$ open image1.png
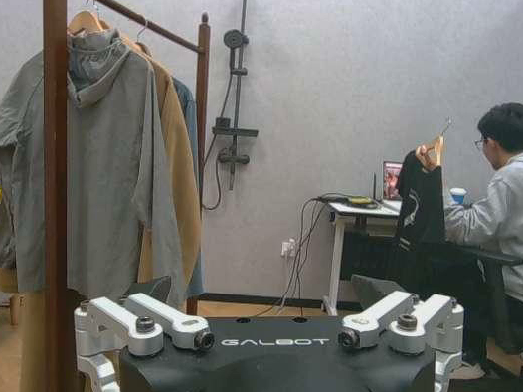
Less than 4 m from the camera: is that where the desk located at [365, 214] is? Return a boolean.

True

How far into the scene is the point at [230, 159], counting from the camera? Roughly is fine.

2.3 m.

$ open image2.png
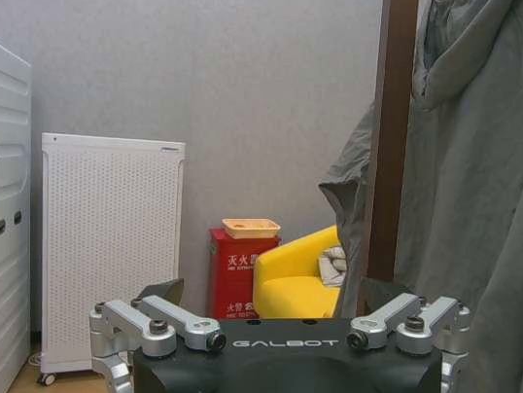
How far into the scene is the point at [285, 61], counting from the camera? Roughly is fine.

1.8 m.

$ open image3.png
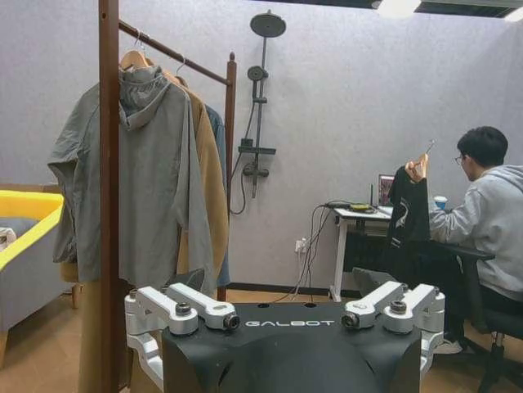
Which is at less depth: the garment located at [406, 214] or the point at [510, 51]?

The garment located at [406, 214].

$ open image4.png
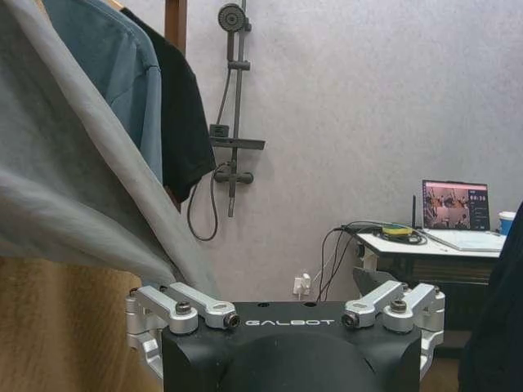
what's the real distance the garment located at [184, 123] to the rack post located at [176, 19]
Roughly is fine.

0.4 m.

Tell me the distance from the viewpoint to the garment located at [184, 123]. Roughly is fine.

0.5 m.

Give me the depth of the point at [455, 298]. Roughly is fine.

1.2 m.

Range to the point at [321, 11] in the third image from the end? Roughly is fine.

1.8 m.

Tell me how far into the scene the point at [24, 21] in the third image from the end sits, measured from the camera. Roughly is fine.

1.4 m.

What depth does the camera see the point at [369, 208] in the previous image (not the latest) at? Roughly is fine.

2.1 m.

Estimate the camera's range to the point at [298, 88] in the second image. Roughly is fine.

1.8 m.

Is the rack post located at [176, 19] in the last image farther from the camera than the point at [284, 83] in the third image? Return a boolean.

False

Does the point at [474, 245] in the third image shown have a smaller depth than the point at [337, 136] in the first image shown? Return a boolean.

True

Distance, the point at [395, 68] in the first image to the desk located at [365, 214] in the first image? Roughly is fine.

1.0 m.

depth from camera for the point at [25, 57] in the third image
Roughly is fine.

2.3 m.

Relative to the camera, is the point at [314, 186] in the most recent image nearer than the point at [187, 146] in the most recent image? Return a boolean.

False

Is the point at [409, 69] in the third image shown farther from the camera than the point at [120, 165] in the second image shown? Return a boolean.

True

